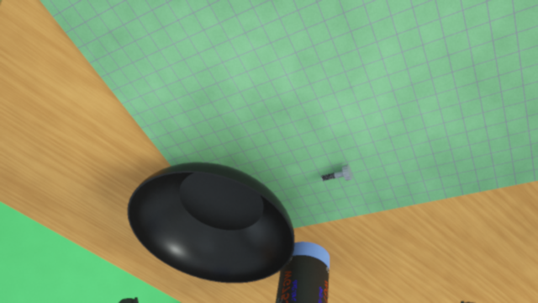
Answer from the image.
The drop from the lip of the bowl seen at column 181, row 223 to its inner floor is 1.4 in.
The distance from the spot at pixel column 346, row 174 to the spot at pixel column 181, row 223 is 6.4 in.
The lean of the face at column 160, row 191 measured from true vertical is 50 degrees.
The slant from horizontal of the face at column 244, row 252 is 44 degrees.
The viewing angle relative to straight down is 40 degrees.
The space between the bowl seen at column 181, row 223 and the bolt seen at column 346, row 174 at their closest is 1.4 in.
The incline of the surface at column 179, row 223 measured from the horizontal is 37 degrees.
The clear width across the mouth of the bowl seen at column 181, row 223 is 5.3 in.
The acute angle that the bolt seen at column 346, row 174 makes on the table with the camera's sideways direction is 25 degrees.
